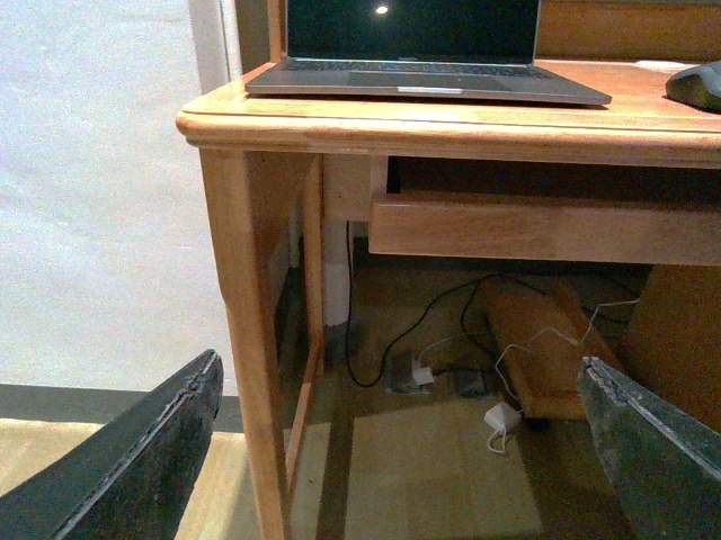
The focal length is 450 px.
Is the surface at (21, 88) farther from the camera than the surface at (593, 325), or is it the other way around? Probably the surface at (593, 325).
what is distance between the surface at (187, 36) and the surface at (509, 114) Straight line: 44.7 centimeters.
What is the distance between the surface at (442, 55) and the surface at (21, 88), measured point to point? roughly 55.5 centimeters
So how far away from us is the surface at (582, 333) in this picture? The surface at (582, 333) sits about 115.5 centimeters away.
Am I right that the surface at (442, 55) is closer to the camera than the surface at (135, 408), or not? Nope
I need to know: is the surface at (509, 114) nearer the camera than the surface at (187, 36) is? Yep
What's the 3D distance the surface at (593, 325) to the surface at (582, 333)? About 9.2 centimeters.
